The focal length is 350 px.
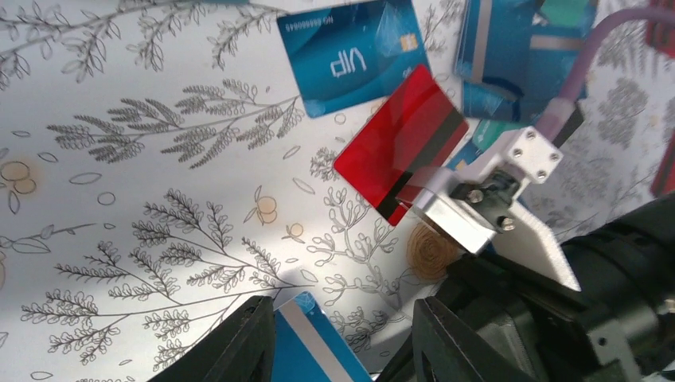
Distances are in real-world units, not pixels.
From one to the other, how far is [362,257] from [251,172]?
0.255 ft

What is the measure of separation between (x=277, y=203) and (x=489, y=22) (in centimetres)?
18.3

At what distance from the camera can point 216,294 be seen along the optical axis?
0.541 ft

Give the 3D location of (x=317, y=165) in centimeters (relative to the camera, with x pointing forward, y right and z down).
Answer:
(18.3, -1.2, -1.3)

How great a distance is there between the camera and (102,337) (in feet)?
0.482

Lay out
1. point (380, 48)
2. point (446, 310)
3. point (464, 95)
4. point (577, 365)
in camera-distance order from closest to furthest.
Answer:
point (446, 310), point (577, 365), point (380, 48), point (464, 95)

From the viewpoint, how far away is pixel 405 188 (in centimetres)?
18.4

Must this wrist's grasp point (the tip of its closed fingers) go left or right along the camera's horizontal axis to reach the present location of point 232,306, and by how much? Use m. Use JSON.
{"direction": "left", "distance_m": 0.054}

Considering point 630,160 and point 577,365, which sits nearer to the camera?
point 577,365

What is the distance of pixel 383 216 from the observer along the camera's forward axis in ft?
0.654

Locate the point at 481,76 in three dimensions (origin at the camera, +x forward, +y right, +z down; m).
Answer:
(0.223, 0.093, -0.074)

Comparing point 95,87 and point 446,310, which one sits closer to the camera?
point 446,310

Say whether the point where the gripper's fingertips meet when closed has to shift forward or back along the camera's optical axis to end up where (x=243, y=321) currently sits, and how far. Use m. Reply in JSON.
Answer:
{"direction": "back", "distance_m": 0.020}

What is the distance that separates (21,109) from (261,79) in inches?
3.81

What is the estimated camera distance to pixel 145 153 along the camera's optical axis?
0.152 metres

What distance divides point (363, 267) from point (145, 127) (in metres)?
0.130

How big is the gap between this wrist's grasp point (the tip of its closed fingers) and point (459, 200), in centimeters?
7.8

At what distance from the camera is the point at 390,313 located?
0.668 feet

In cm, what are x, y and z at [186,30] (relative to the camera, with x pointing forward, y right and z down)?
(15.7, -7.0, -7.3)

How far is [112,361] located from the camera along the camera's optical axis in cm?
14.9

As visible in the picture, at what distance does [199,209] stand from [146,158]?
0.032m

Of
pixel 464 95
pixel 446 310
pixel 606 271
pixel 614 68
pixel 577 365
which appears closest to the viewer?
pixel 446 310

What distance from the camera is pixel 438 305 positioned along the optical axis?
0.269ft

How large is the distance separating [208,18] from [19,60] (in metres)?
0.075

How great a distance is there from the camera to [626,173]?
29.2 cm

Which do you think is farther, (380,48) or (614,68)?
(614,68)

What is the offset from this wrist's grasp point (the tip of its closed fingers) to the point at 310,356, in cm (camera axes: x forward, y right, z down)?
(6.9, -1.5, 4.5)
